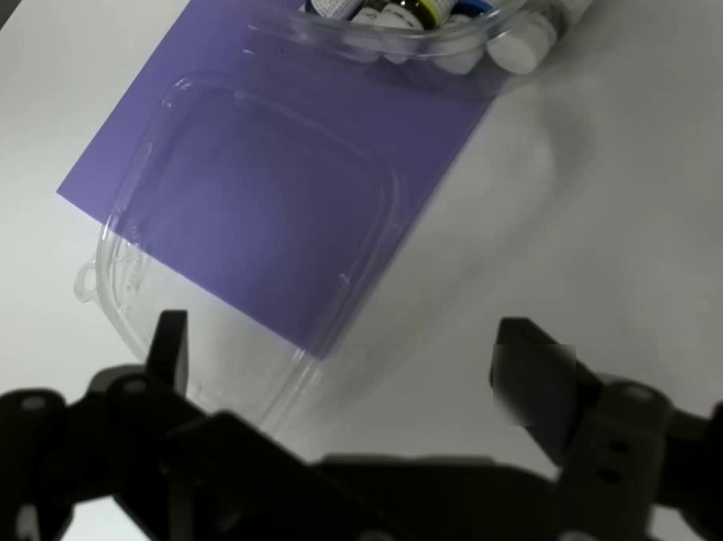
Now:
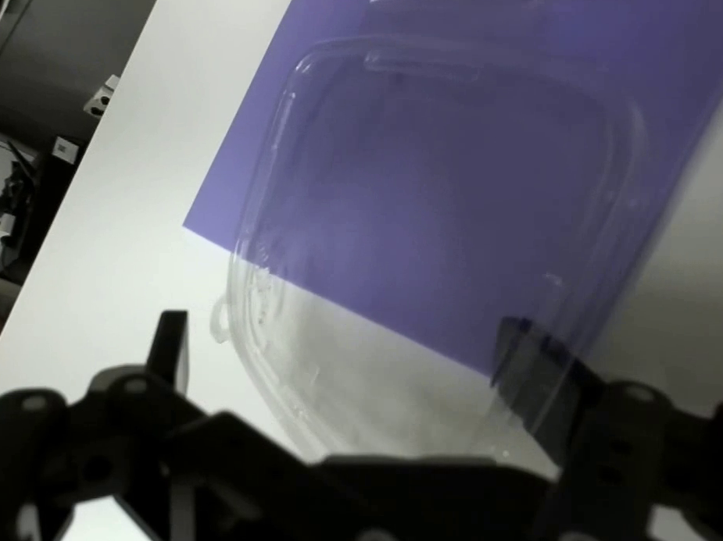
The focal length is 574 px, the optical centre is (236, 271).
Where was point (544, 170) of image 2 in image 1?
[341, 204]
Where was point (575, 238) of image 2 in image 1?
[352, 254]
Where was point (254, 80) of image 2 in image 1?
[139, 77]
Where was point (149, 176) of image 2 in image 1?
[25, 140]
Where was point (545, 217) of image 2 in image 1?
[337, 236]
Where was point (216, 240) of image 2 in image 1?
[88, 211]
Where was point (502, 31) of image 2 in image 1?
[332, 97]
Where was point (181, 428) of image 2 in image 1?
on the gripper
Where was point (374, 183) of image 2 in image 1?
[228, 189]
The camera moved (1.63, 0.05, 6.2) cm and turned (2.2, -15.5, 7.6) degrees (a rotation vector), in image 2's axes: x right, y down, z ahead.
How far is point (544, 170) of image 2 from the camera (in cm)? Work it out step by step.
Match in image 1: (341, 204)
Lens distortion: small
With the camera's turn undone = (341, 204) rotated by (-2.2, 15.5, -7.6) degrees = (503, 196)
Parallax in x = 503 - 544 = -41 px
Pixels from centre = 503 - 236 = 267 px
Depth = (focal length × move right - pixels from centre × move ahead) / parallax = (574 × 1.63 - 267 × 6.2) / (-41) = (935.62 - 1655.4) / (-41) = -719.78 / (-41) = 17.6 cm
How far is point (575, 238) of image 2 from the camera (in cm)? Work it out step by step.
Match in image 1: (352, 254)
Lens distortion: small
With the camera's turn undone = (352, 254) rotated by (-2.2, 15.5, -7.6) degrees = (525, 248)
Parallax in x = 525 - 575 = -50 px
Pixels from centre = 525 - 236 = 289 px
Depth = (focal length × move right - pixels from centre × move ahead) / parallax = (574 × 1.63 - 289 × 6.2) / (-50) = (935.62 - 1791.8) / (-50) = -856.18 / (-50) = 17.1 cm
